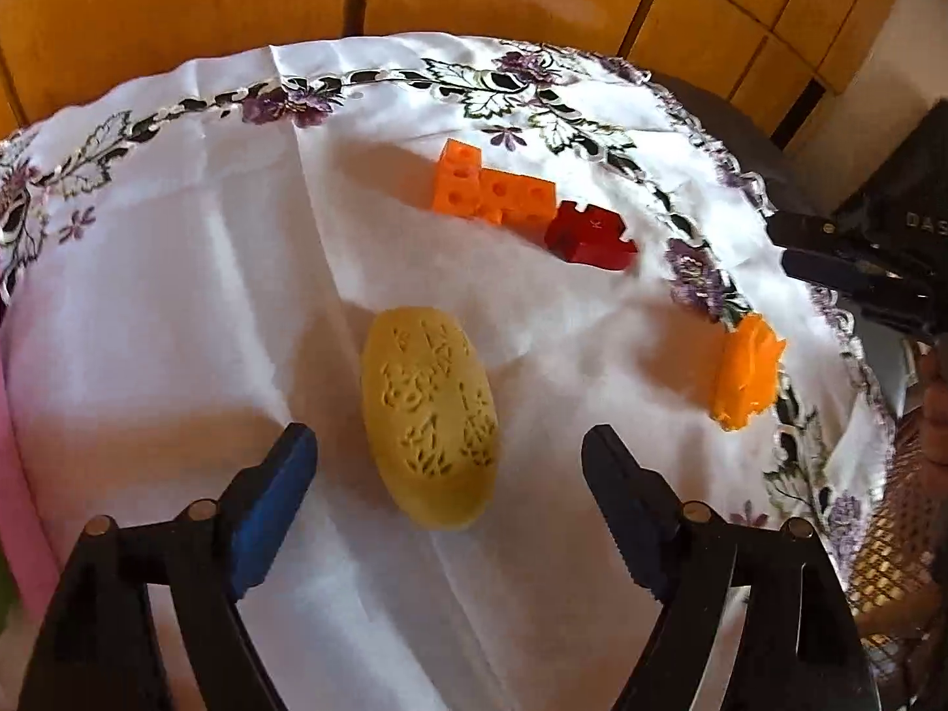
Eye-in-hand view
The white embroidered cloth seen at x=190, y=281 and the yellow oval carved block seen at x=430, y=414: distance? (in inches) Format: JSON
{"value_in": 4.7}
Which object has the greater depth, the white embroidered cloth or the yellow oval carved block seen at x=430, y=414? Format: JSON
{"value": "white embroidered cloth"}
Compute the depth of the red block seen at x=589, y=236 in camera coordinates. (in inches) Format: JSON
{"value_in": 7.4}
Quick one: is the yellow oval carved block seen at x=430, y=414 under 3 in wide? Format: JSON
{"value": true}
